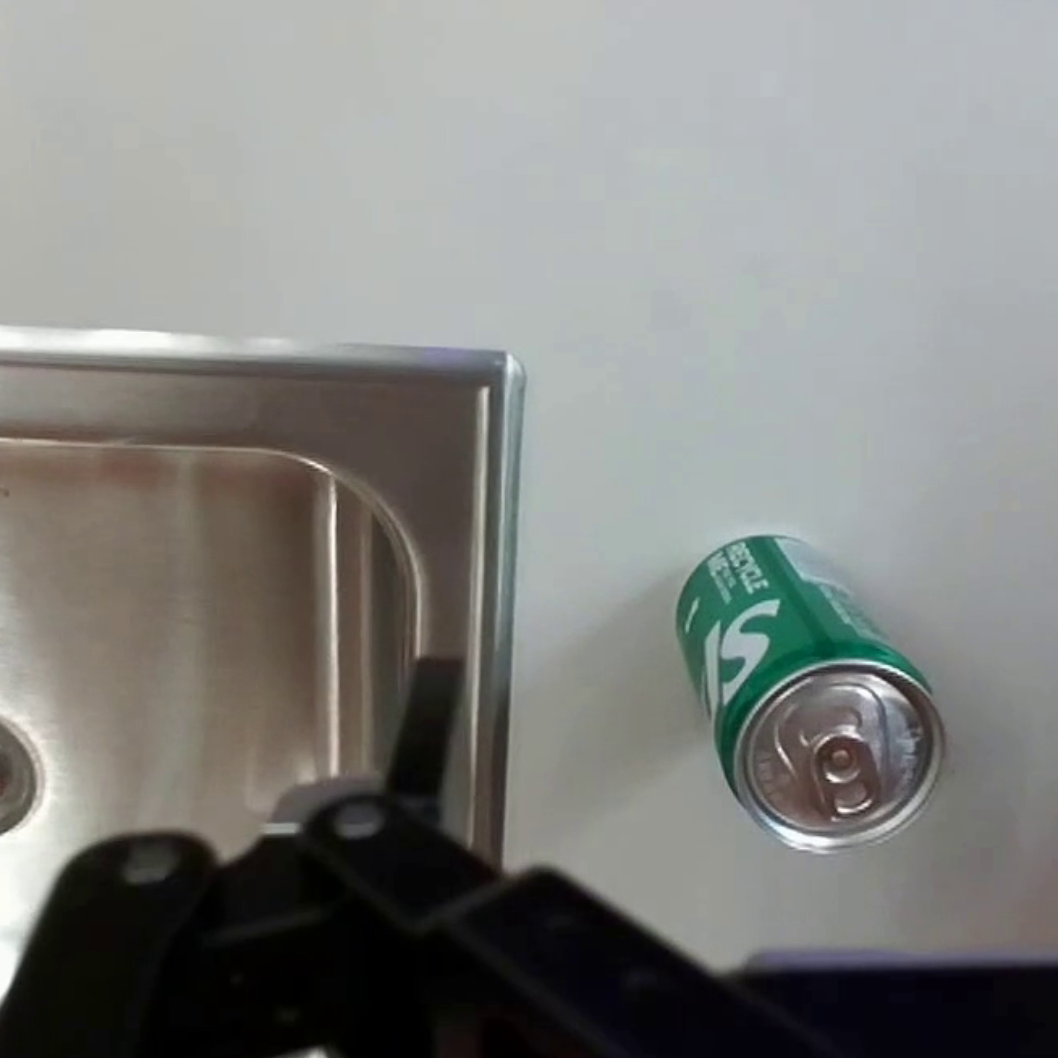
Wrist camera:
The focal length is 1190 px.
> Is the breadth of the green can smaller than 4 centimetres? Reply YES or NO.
NO
